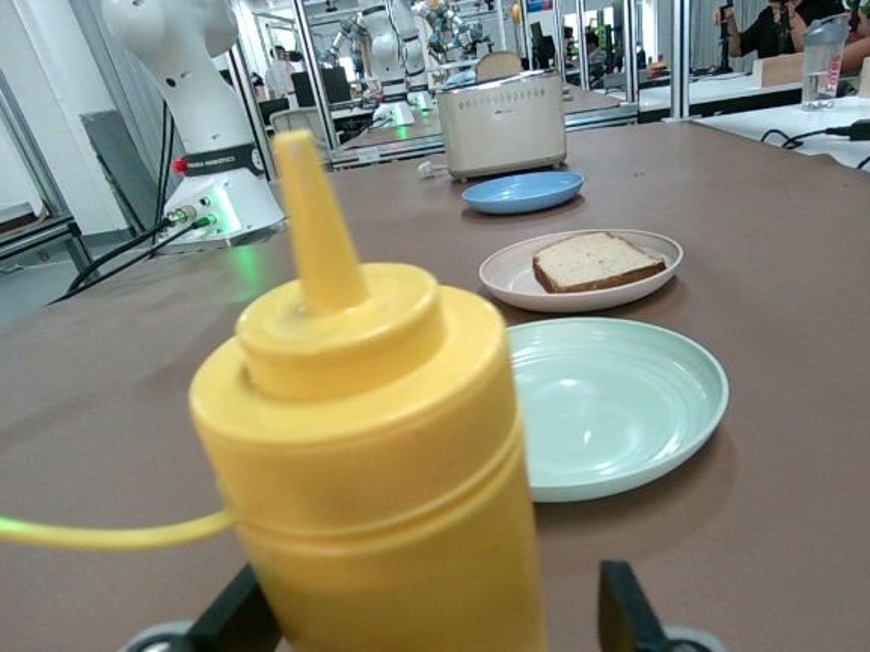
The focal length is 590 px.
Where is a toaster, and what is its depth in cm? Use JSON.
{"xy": [504, 124], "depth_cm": 114.2}
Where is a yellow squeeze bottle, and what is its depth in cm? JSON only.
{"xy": [356, 408], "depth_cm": 9.1}
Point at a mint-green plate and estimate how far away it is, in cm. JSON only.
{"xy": [621, 396], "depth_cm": 37.6}
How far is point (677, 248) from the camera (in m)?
0.564
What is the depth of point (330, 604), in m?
0.104
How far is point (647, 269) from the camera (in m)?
0.544
